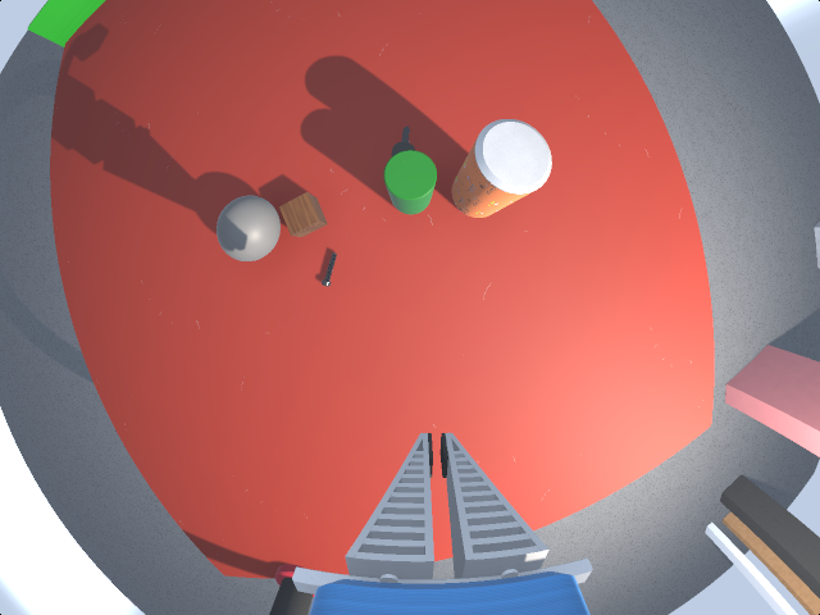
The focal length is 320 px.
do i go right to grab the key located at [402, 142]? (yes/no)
No
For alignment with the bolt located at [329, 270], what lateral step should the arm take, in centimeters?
Left 10 cm
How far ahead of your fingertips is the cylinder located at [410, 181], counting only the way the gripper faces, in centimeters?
Approx. 10 cm
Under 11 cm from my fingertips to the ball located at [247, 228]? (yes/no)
No
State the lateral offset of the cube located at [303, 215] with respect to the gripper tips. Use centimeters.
Left 12 cm
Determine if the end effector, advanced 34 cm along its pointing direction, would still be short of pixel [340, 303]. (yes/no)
No
